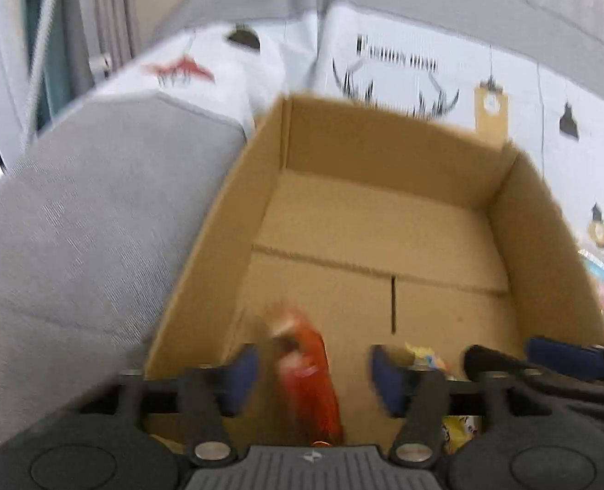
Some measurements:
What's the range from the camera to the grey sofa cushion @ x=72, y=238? 15.9 centimeters.
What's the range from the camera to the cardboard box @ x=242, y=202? 25.2 centimeters.
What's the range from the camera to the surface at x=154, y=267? 17.6 centimeters.
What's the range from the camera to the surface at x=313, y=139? 36.3 centimeters.
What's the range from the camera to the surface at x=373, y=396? 23.7 centimeters.
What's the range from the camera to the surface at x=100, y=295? 15.1 centimeters.
